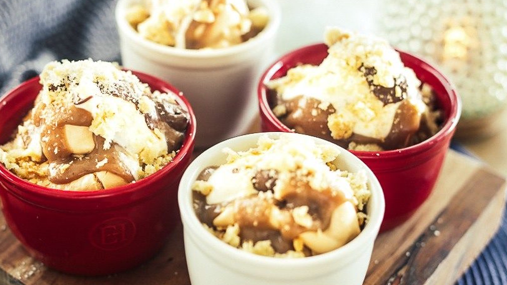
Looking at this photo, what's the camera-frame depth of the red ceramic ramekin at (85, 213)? ~0.50 m
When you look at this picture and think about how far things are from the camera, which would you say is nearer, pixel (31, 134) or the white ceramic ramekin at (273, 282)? the white ceramic ramekin at (273, 282)
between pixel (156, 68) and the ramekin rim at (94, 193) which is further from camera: pixel (156, 68)
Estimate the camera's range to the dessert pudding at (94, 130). ~0.49 m
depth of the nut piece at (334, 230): ~0.46 m
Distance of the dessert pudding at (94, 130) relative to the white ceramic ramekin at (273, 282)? ~0.11 m
